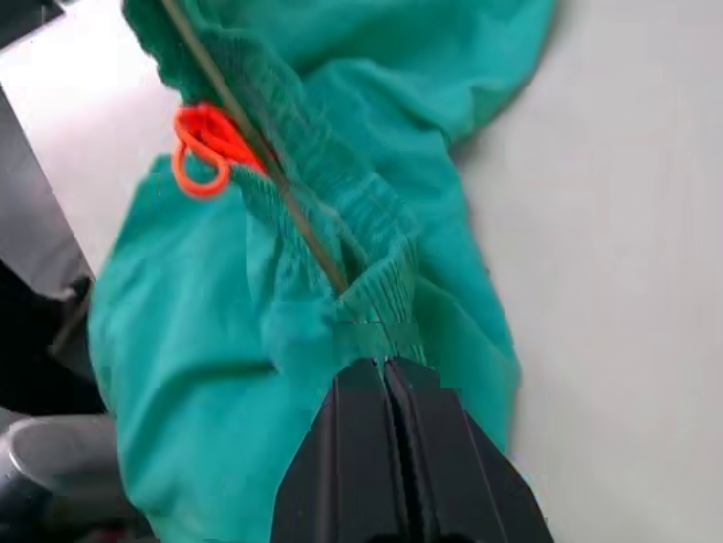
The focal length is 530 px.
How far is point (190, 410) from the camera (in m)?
0.20
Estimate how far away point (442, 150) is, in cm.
24.8
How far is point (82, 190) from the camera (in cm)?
37.6
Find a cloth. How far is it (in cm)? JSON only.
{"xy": [222, 336], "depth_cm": 19.9}
